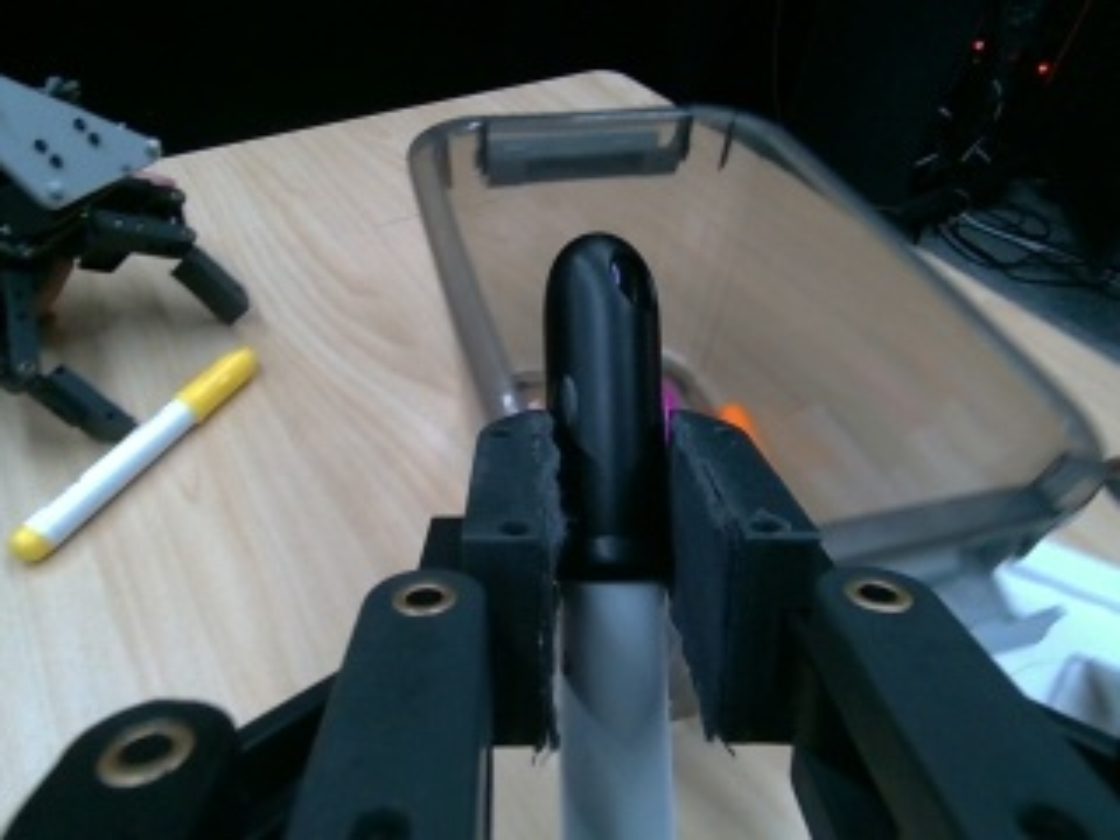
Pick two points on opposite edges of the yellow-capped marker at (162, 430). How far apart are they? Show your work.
True size ≈ 13.1 cm
Opposite edges: (16, 556), (250, 355)
Size in pixels = √((250 - 16)² + (556 - 355)²) = 308 px
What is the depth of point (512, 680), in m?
0.078
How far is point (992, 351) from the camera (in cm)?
23.5
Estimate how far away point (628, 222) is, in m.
0.366
